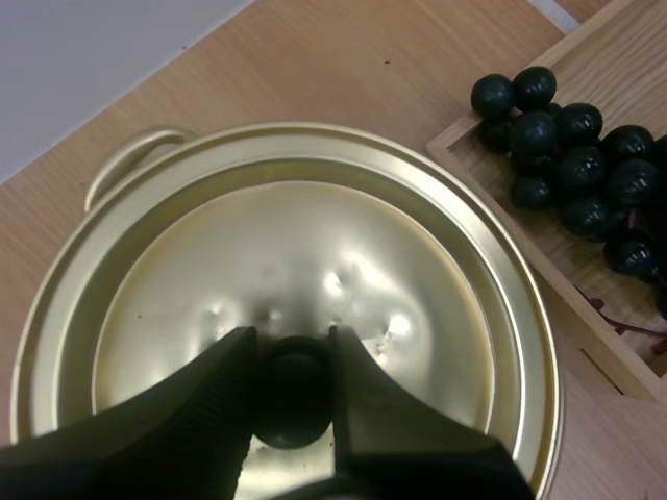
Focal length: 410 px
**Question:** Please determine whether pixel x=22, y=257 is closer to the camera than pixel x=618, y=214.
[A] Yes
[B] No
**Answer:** B

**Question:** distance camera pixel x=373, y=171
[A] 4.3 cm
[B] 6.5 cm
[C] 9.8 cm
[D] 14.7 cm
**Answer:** D

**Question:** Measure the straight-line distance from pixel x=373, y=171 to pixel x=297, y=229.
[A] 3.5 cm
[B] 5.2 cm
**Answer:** A

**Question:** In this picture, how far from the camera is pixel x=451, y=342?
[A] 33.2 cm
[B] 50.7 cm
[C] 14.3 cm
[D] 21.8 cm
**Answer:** C

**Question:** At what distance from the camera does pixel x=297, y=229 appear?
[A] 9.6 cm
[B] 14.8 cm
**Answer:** B

